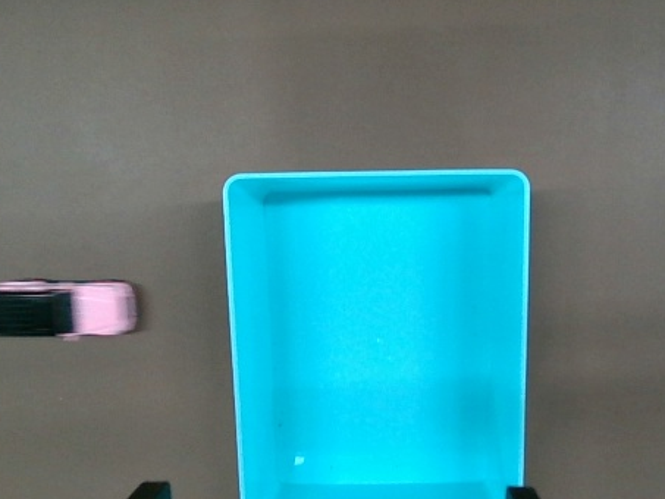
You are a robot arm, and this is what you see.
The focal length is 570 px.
Q1. Which is the more distant of point (332, 416) and the bin at (378, 179)?
[1] point (332, 416)
[2] the bin at (378, 179)
A1. 1

Q2. what is distance between the bin at (378, 179) and point (332, 416)
[1] 0.455 m
[2] 0.236 m
A2. 2

Q3. How far off is point (338, 300) from whoever took this picture?
[1] 0.540 m
[2] 0.760 m
[3] 1.068 m
[4] 0.384 m
A3. 1

Q4. What distance is there between the jeep at (62, 310) and point (126, 270)?
[1] 0.068 m
[2] 0.046 m
A4. 1

Q5. Say whether the jeep at (62, 310) is located less than 0.2 m from the camera that shot this.
[1] Yes
[2] No
A5. 2

Q6. Depth of point (59, 369) from the viewer?
[1] 1.227 m
[2] 0.576 m
A6. 2

Q7. Estimate how far from the lens point (457, 222) is.
[1] 0.248 m
[2] 0.527 m
[3] 0.117 m
A7. 2

